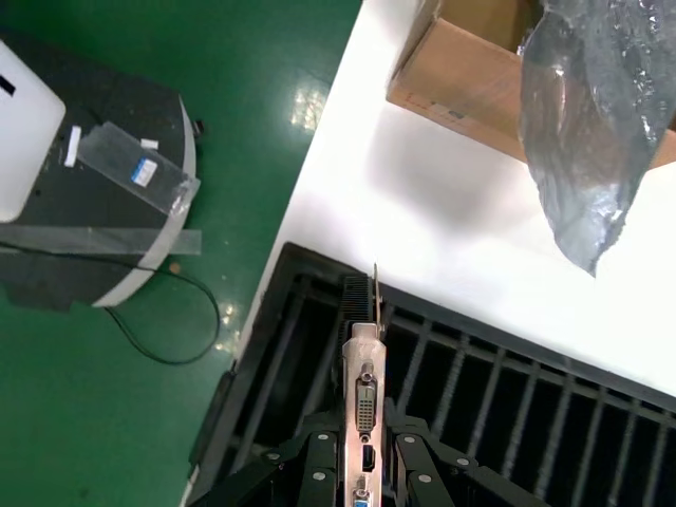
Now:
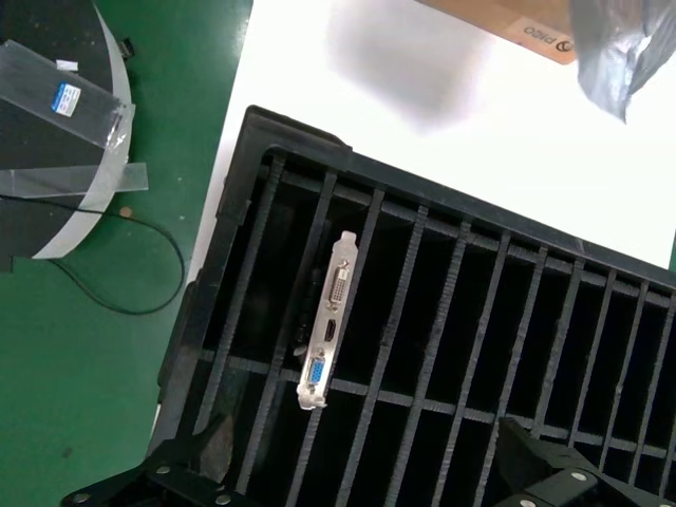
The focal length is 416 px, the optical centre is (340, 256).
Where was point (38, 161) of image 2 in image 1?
[111, 221]
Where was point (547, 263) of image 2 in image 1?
[540, 375]
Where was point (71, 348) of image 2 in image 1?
[106, 388]
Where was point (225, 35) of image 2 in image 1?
[282, 121]
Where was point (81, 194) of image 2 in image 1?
[141, 254]
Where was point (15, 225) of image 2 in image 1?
[83, 275]
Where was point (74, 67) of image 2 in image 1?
[155, 145]
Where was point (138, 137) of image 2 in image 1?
[196, 204]
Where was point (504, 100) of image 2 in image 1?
[519, 218]
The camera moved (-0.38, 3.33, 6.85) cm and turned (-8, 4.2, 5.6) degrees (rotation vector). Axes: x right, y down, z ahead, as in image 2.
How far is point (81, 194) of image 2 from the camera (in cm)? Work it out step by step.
In image 1: (141, 254)
Lens distortion: small
Without the rotation = (141, 254) rotated by (8, -4.2, -5.6) degrees = (98, 216)
Shift in y = 216 - 194 = 22 px
Pixels from centre = 216 - 256 = -40 px
Depth = (focal length × move down - pixels from centre × move ahead) / shift = (416 × 3.33 - (-40) × 6.85) / 22 = (1385.28 - (-274)) / 22 = 1659.28 / 22 = 75.4 cm
